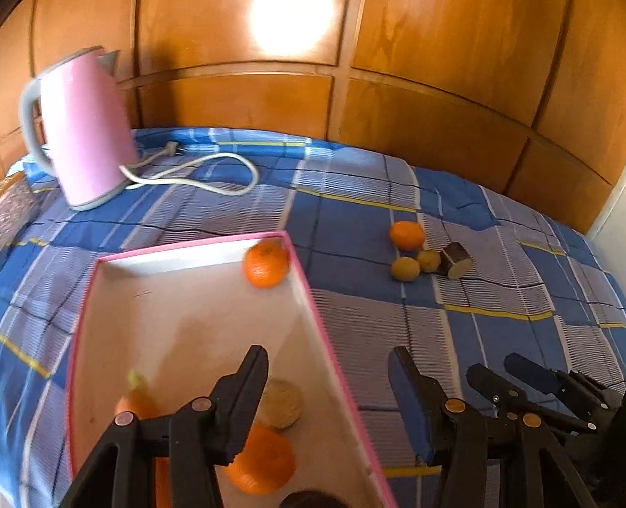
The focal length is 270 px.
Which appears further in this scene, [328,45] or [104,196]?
[328,45]

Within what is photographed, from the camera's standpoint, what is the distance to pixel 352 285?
25.4cm

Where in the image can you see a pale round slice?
[282, 403]

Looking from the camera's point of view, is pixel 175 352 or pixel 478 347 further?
pixel 478 347

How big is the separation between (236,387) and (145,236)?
0.848ft

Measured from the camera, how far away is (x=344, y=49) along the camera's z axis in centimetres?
34.7

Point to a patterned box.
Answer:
(4, 218)

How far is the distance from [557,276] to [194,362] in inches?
19.67

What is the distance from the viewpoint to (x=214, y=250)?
236 millimetres

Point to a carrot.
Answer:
(139,398)

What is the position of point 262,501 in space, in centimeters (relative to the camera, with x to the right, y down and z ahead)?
(-3.3, 14.5, 11.0)

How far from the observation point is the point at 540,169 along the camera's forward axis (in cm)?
41.7

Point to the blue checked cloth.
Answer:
[484,338]

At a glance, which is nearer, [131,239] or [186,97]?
[131,239]

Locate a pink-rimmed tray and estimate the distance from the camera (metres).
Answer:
(311, 307), 0.193 metres

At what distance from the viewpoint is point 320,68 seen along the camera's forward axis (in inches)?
14.85

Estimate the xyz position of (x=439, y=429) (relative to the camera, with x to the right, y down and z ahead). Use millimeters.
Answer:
(37, 51, 62)

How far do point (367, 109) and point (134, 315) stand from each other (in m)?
0.44

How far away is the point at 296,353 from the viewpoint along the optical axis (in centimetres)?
19.2

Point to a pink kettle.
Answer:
(86, 125)

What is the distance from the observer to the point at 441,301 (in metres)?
0.25

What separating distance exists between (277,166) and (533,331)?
0.41m

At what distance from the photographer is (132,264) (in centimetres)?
21.4
